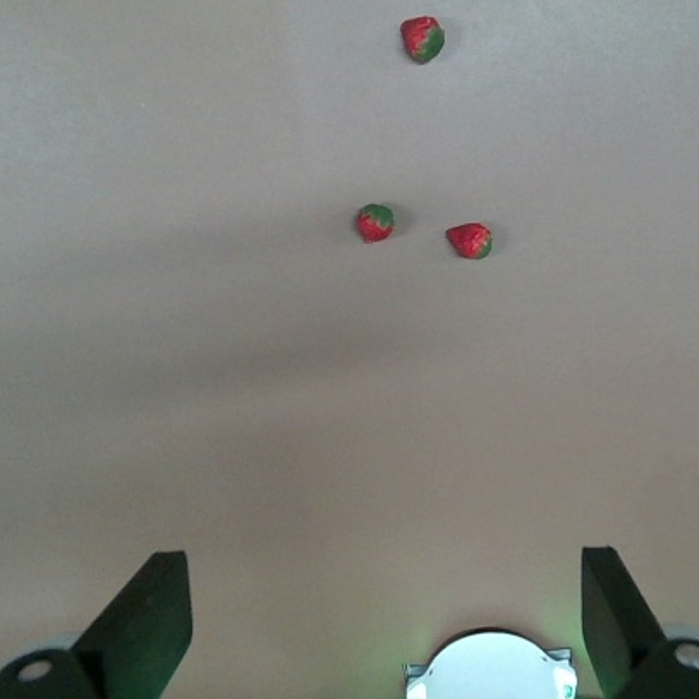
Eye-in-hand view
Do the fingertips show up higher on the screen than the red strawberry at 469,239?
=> no
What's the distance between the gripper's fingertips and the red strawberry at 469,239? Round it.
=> 44 centimetres
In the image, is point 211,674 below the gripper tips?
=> yes
